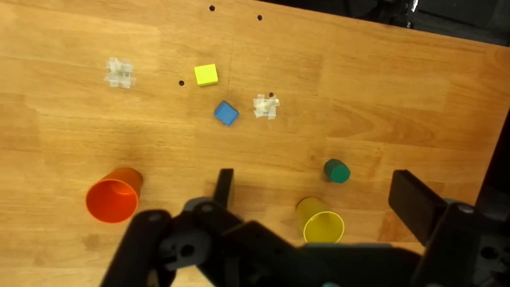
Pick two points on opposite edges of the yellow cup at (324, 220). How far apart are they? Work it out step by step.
Actual size ≈ 8.3 cm
Opposite edges: (297, 220), (342, 220)
Apparent size = 342 − 297 = 45 px
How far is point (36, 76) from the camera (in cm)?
47.0
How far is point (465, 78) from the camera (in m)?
0.581
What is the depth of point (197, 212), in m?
0.112
